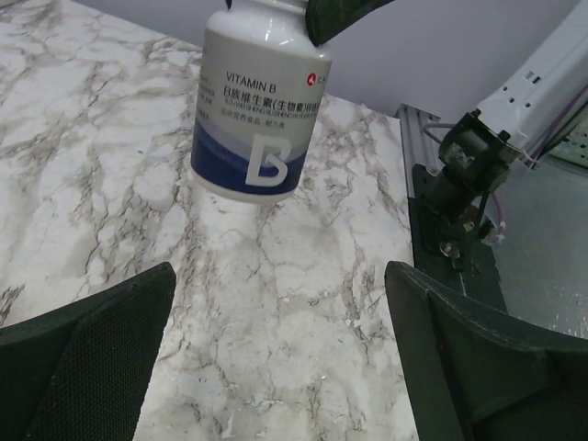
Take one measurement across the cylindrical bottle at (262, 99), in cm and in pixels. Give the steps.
Real span ~ 4.8 cm
Edge pixels: (199, 92), (319, 106)
Apparent span = sqrt((319 - 199)**2 + (106 - 92)**2) = 121 px
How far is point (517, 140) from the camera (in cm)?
42.1
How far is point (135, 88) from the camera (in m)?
0.54
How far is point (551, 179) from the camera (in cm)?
74.8
